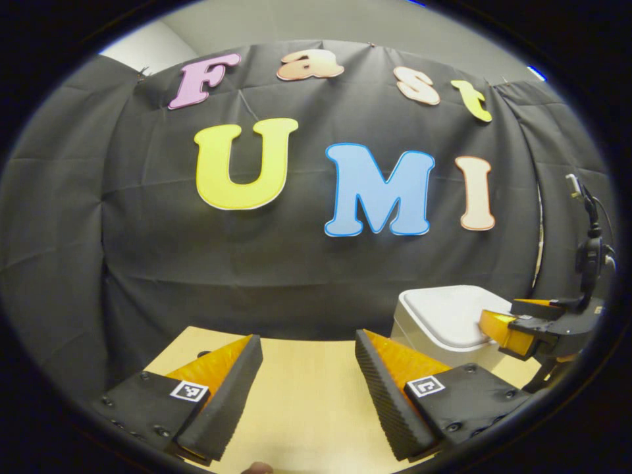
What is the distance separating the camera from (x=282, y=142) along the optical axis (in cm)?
61.7

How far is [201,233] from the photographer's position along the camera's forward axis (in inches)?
25.20

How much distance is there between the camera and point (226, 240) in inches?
25.55

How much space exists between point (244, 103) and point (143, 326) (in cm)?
118.4

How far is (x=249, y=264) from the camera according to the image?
65.9 centimetres

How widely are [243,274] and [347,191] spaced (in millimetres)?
459

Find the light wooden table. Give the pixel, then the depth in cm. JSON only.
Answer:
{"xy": [304, 395], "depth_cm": 36.4}

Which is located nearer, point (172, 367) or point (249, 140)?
point (172, 367)

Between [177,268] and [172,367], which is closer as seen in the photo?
[172,367]

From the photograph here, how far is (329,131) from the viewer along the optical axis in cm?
62.9

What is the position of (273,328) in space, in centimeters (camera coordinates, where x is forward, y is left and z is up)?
(67.9, 14.9, -37.1)

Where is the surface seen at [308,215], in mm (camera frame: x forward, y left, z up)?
(650, 23, 76)

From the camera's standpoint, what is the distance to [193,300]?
0.663 m

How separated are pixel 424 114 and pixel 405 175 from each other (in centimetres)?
34.7

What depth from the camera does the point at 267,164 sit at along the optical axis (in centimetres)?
61.9

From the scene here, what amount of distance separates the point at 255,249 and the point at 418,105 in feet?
2.958

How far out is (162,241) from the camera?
0.633 metres
